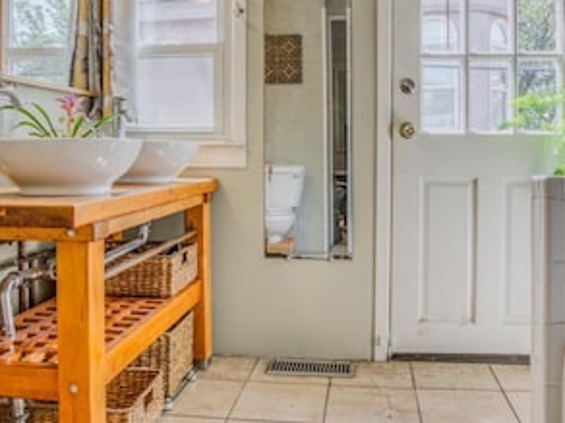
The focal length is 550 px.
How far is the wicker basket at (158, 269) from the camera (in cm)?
191.2
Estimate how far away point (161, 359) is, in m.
1.91
